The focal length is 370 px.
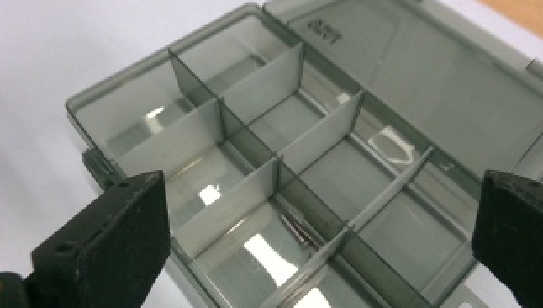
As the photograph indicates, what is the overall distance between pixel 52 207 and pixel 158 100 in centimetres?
8.6

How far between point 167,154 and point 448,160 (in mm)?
145

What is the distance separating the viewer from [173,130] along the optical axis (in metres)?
0.189

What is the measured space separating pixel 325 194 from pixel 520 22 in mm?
248

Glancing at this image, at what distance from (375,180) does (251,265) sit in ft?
0.288

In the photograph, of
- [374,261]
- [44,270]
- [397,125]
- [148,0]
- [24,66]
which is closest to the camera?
[44,270]

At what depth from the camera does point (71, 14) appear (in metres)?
0.293

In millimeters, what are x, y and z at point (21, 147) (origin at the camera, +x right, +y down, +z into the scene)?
(-153, -4, 229)

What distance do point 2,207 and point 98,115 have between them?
2.91 inches

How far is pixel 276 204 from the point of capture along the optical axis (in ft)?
0.679

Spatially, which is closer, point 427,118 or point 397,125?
point 397,125

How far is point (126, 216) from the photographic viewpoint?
7.6cm

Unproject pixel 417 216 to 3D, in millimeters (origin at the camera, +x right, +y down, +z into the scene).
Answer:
(84, 35, 203)

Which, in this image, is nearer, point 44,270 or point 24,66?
point 44,270

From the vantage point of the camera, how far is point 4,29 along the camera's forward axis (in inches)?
11.18

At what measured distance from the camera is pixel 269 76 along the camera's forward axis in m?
0.214

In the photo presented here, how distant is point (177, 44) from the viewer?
0.719ft

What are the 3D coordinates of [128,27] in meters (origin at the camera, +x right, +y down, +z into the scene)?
(-0.108, -0.096, 0.286)

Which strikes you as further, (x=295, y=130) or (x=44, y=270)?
(x=295, y=130)

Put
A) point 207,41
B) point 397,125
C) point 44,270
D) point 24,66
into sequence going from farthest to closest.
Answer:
point 24,66 > point 207,41 > point 397,125 > point 44,270

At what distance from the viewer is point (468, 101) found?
24.5 cm

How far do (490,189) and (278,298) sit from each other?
0.100 m

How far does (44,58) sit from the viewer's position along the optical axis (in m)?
0.268
